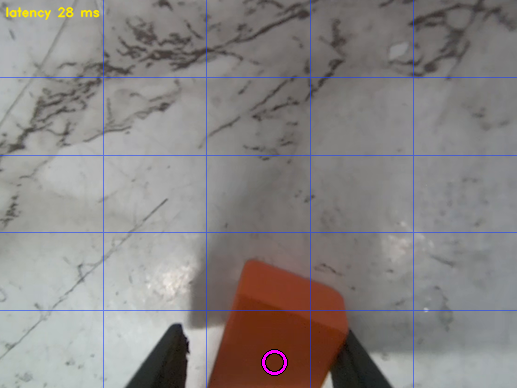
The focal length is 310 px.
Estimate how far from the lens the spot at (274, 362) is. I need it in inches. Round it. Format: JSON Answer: {"value_in": 3}
